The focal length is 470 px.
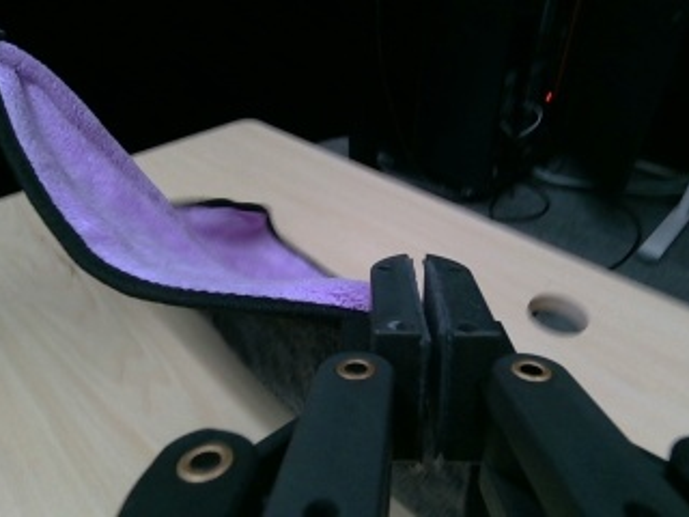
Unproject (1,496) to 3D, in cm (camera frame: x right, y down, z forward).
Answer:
(-20.1, 14.0, 28.4)

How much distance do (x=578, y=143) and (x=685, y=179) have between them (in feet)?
1.875

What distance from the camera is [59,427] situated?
12.56 inches

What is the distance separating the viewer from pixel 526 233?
174.5 cm

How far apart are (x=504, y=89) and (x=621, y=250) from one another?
28.50 inches

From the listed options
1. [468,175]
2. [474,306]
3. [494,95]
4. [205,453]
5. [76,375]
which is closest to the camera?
[205,453]

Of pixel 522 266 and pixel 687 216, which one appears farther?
pixel 687 216

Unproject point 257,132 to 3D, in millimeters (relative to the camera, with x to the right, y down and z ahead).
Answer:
(-129, -189, 708)

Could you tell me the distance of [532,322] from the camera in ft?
1.255

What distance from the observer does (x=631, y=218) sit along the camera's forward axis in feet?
5.955

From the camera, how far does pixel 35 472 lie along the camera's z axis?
0.295 m

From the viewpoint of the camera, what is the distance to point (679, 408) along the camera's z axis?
31.2 cm

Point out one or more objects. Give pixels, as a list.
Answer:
- cloth (130, 231)

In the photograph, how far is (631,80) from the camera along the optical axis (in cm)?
148.2

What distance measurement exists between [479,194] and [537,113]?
1.442 ft

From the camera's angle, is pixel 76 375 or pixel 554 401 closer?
pixel 554 401

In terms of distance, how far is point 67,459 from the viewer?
0.301 metres

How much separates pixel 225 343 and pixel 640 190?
2121mm
